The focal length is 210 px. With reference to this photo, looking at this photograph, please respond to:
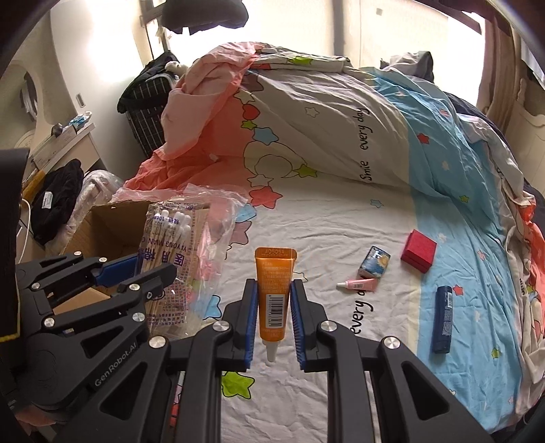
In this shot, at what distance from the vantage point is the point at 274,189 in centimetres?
53.3

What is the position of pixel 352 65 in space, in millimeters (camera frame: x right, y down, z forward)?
(253, -537, 474)

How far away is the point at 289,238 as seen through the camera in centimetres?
43.5

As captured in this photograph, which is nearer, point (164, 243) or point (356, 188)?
point (164, 243)

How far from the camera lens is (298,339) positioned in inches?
2.96

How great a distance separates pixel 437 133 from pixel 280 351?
0.607 metres

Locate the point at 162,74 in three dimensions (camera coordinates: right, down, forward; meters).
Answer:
(-0.503, -0.722, 0.648)

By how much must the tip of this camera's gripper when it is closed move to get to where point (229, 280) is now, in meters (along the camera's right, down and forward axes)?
(-0.085, 0.054, 0.258)

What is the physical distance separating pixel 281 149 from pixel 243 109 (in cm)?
15.2

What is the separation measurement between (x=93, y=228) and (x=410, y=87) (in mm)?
892

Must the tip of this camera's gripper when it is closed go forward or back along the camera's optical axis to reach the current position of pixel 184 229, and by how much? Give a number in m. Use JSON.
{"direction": "forward", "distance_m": 0.027}

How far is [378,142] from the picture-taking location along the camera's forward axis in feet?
1.409

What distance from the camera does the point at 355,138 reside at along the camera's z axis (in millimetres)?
442

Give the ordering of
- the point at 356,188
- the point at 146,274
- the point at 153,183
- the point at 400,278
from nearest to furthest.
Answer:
the point at 146,274, the point at 400,278, the point at 356,188, the point at 153,183

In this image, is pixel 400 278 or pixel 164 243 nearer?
pixel 164 243

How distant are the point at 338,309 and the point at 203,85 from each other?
2.061ft

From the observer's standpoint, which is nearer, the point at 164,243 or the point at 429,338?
the point at 164,243

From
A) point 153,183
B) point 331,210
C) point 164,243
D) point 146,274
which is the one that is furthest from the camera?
point 153,183

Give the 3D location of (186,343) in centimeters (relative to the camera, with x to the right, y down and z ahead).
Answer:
(-3.4, 4.4, 7.0)

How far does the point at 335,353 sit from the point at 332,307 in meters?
0.301

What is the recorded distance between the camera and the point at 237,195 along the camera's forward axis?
1.497ft

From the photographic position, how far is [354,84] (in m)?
0.441

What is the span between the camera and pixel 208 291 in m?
0.357

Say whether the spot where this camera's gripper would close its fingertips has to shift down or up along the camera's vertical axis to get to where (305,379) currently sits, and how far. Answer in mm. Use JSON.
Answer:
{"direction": "down", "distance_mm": 195}

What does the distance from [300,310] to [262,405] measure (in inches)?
11.25

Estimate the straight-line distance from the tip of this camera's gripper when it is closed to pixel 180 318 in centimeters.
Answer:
8.6

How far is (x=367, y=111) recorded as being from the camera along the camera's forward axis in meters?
0.413
